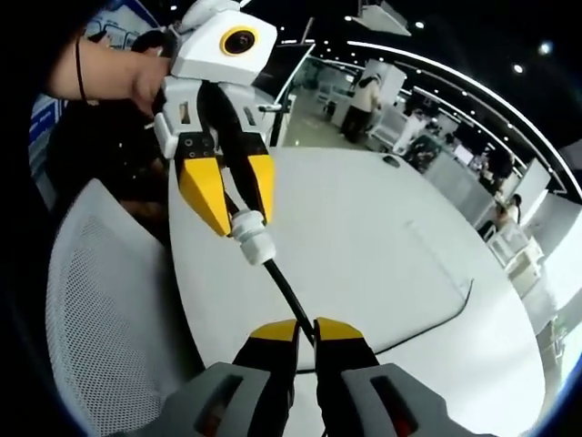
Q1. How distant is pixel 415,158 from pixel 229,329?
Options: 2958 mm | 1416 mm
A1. 2958 mm

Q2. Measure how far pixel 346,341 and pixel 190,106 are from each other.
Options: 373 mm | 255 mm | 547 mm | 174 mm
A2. 174 mm

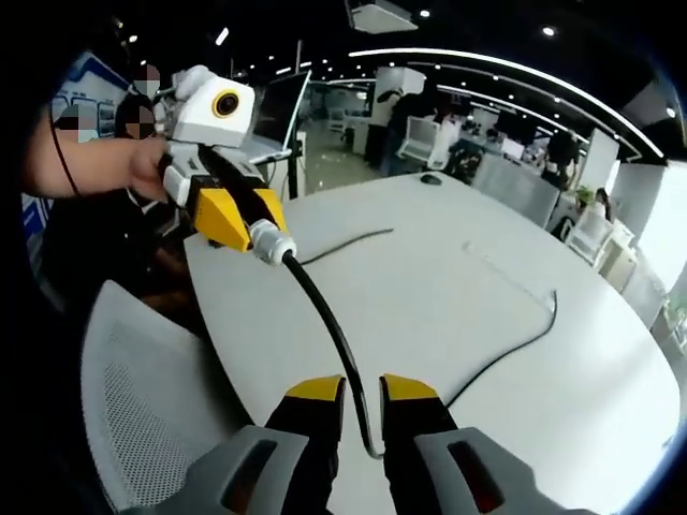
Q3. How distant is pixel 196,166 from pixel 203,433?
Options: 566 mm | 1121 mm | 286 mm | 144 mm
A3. 286 mm

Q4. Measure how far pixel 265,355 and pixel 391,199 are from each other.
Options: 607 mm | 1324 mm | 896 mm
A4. 607 mm

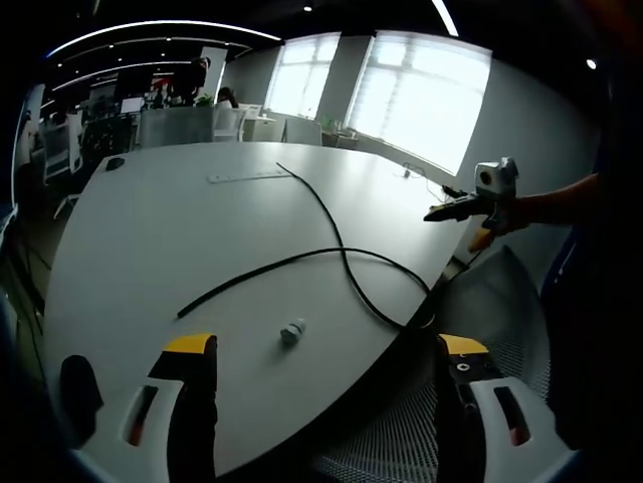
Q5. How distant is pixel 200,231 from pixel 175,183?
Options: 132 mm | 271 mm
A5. 271 mm

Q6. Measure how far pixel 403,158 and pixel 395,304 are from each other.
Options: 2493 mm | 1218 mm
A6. 2493 mm

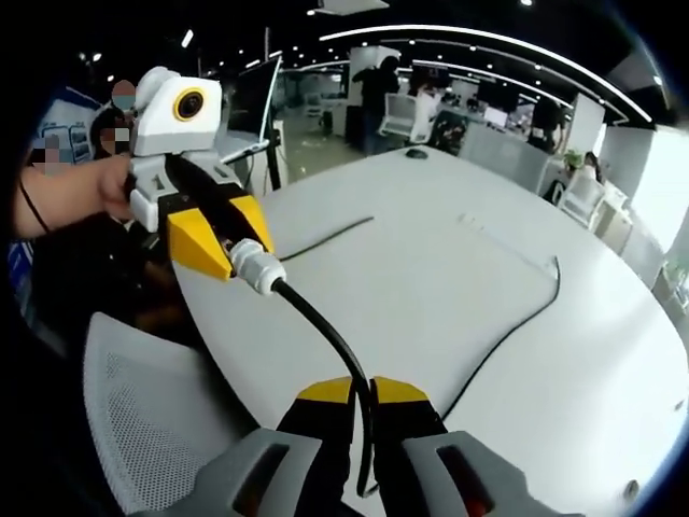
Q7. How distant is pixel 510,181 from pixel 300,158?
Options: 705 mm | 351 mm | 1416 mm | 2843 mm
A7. 2843 mm

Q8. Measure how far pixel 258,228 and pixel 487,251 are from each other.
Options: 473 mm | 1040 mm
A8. 473 mm

